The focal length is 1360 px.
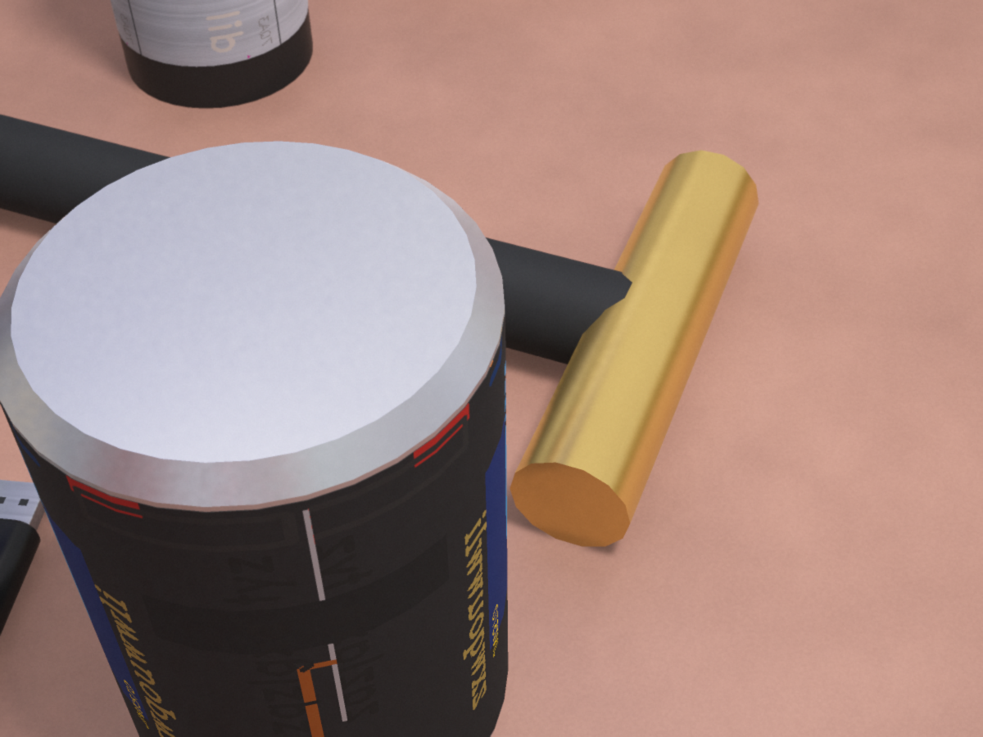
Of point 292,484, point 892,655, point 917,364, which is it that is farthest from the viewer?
point 917,364

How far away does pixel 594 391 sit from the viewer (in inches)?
11.52

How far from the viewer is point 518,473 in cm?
28.7

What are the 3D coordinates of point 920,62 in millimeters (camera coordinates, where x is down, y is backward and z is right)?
(-94, -419, 132)

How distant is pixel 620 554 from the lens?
0.969ft

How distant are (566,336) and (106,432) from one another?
0.513ft

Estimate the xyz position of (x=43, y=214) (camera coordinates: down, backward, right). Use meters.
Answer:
(-0.041, -0.359, -0.118)

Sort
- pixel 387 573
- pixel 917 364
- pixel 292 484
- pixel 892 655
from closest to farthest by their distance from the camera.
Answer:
pixel 292 484 → pixel 387 573 → pixel 892 655 → pixel 917 364

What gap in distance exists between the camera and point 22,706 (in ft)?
0.893

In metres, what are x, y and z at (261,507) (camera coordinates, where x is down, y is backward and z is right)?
(0.018, -0.174, -0.029)

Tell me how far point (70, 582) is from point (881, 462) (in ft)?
0.599

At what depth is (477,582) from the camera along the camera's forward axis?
0.718ft

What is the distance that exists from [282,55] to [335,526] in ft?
0.842

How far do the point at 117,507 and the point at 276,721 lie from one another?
54 mm

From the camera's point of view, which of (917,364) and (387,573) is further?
(917,364)

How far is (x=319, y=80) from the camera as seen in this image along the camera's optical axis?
1.367ft

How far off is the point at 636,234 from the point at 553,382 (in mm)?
42

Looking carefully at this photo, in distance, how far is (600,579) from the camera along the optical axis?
291mm

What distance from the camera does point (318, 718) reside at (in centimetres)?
21.4

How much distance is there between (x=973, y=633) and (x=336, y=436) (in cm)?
16.6

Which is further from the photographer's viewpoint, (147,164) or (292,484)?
(147,164)

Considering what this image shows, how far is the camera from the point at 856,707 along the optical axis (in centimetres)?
27.0

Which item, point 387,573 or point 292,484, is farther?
point 387,573
